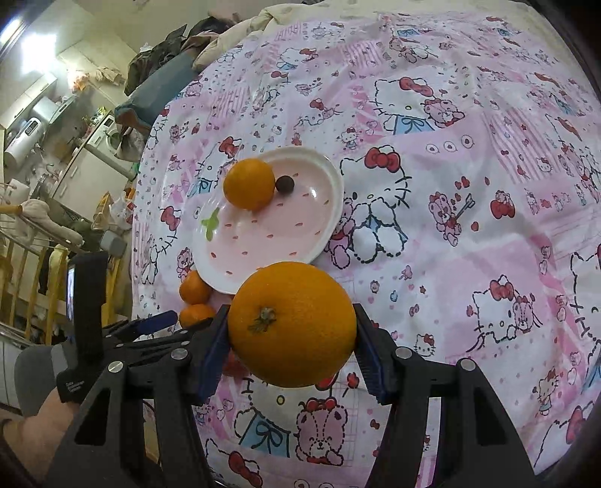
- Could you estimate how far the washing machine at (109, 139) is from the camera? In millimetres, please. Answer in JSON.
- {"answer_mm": 1796}
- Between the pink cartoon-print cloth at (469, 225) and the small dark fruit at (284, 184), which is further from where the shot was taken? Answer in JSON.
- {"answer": "small dark fruit"}
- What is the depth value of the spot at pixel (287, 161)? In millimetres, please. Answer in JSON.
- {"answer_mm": 287}
